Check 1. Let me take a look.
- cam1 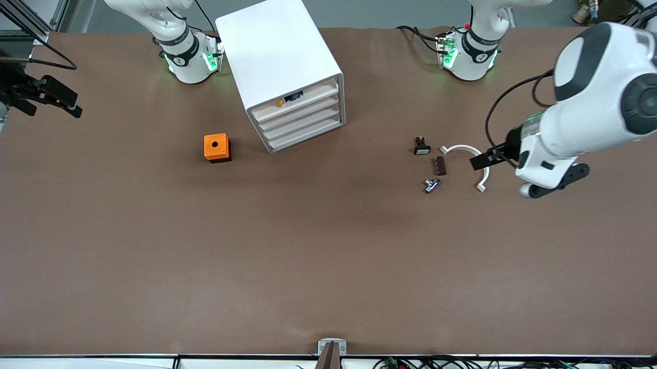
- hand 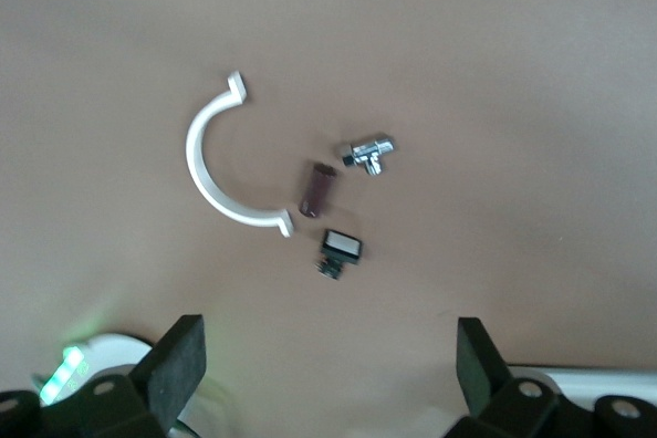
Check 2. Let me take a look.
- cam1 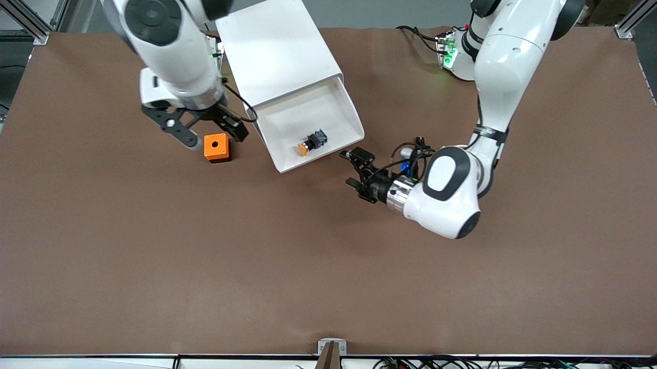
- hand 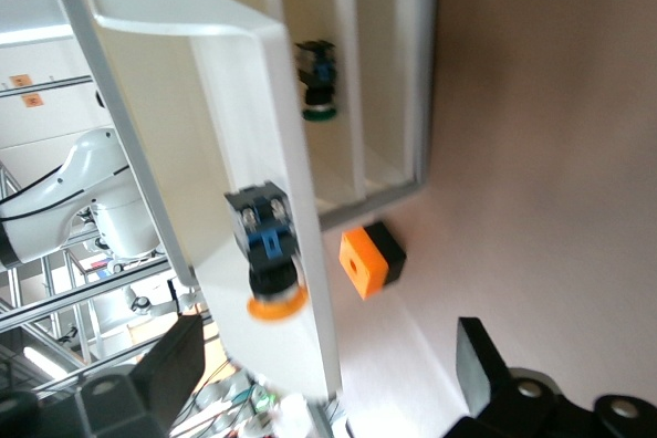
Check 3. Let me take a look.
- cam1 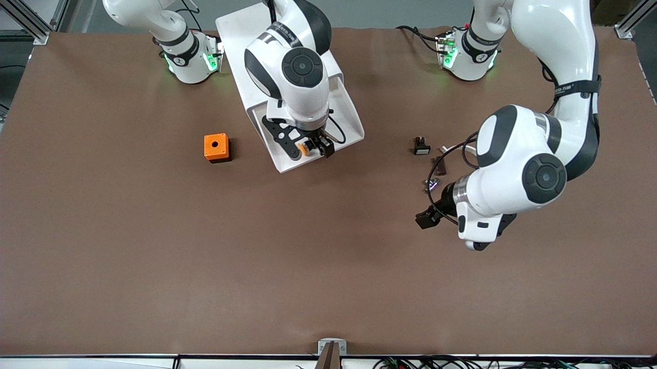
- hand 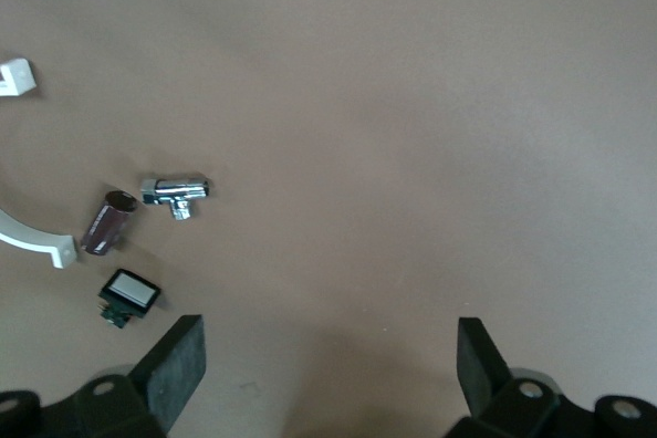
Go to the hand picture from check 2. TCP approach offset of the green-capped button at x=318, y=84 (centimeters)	27.8
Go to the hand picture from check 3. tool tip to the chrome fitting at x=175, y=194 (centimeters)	28.5
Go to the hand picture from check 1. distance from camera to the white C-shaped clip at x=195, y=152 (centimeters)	49.7
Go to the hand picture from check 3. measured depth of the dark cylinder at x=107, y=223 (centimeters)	40.0
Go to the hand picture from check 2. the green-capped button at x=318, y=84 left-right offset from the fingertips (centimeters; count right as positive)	-3.0
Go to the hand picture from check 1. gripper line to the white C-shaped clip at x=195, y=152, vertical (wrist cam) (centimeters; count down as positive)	-6.3
